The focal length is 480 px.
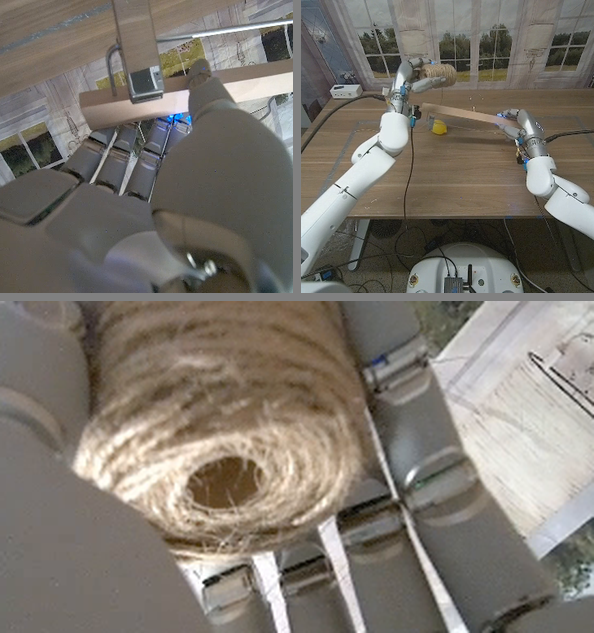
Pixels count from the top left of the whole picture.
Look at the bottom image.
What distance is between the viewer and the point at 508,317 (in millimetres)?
476

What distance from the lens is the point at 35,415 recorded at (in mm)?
72

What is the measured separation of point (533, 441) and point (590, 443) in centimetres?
4.4

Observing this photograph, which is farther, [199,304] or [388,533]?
[388,533]

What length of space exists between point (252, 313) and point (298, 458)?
1.04 inches

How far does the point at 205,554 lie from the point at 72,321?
0.171 feet

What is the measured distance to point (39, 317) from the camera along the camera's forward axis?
0.087 metres

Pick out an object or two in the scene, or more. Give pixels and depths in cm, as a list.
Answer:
- spool (203, 359): 8.9 cm

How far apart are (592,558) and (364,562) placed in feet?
1.398

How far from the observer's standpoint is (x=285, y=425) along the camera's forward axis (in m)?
0.093

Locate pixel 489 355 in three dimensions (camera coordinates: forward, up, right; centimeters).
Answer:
(48.1, 8.6, 16.8)

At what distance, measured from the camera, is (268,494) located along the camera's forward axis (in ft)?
0.340

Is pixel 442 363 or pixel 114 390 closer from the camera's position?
pixel 114 390

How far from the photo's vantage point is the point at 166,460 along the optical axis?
9.0cm

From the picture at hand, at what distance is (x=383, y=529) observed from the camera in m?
0.124

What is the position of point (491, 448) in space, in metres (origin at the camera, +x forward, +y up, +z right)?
(0.483, 0.011, 0.177)

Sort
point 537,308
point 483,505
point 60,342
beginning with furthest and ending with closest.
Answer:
point 537,308
point 483,505
point 60,342

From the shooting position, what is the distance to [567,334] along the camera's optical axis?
0.466m
